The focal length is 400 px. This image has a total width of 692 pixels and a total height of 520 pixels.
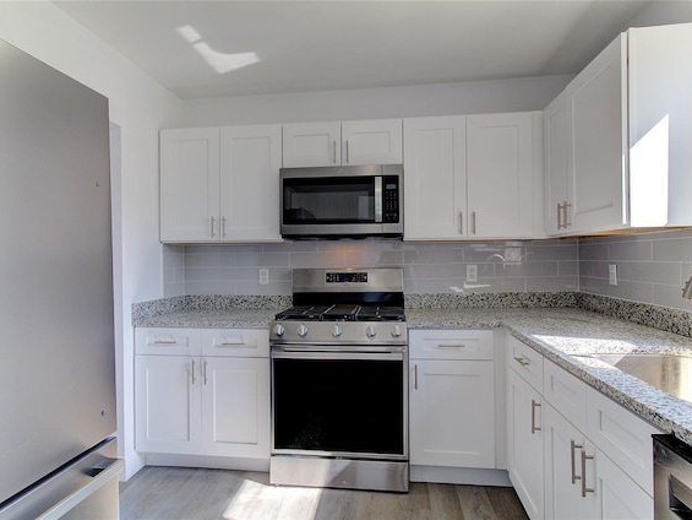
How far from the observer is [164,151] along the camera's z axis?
2556 millimetres

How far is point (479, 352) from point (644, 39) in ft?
4.82

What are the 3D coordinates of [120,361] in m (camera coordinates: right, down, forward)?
(-1.25, 0.56, 2.19)

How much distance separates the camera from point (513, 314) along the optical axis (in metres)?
2.34

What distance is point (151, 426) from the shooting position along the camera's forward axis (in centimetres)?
227

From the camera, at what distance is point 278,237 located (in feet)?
8.14

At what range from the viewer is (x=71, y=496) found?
0.84 metres

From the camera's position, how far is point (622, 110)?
1.47 m

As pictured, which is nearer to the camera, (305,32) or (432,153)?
(305,32)

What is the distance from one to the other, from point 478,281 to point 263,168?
157 centimetres

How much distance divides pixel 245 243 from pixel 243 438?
1.21 meters

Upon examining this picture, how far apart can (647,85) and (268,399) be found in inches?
85.1

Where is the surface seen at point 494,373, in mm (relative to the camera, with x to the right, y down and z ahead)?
(768, 588, 2099)

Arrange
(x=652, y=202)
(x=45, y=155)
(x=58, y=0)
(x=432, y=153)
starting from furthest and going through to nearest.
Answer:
(x=432, y=153)
(x=58, y=0)
(x=652, y=202)
(x=45, y=155)

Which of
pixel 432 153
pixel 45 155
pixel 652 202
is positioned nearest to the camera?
pixel 45 155

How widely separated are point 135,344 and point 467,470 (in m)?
1.98

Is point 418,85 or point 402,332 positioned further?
point 418,85

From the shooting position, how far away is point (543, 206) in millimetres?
2320

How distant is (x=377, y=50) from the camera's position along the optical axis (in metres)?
2.22

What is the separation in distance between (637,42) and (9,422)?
210 centimetres

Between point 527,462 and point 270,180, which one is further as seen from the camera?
point 270,180

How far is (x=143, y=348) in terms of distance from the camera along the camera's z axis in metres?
2.27

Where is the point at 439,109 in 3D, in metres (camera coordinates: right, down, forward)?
(0.62, -1.00, 2.68)
